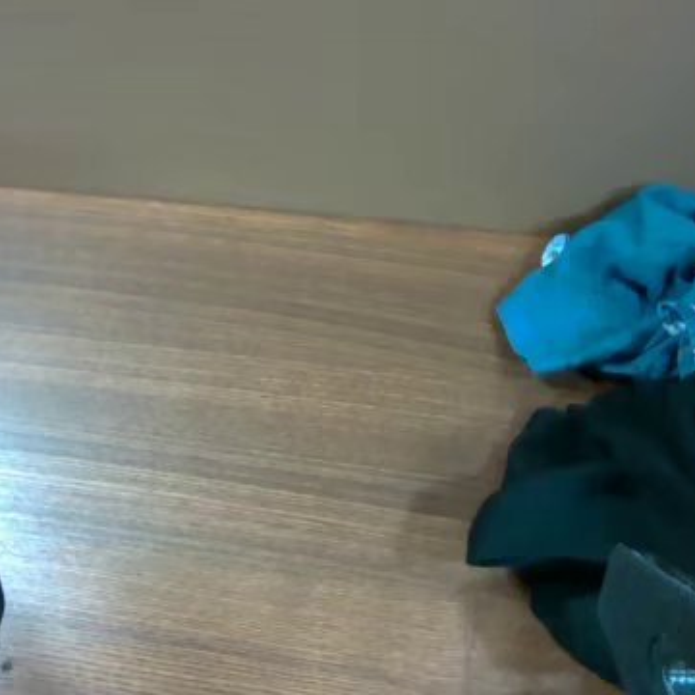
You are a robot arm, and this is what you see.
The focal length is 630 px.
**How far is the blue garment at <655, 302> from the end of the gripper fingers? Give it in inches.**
16.9

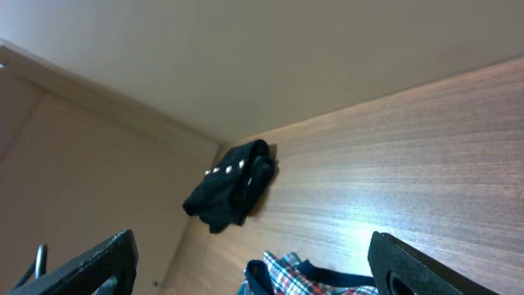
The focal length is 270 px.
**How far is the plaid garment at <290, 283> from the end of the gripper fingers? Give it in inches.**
11.1

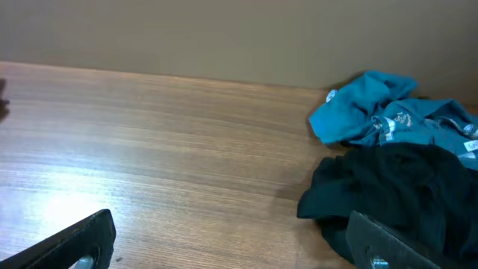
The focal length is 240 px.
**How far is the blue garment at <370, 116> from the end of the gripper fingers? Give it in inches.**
17.0

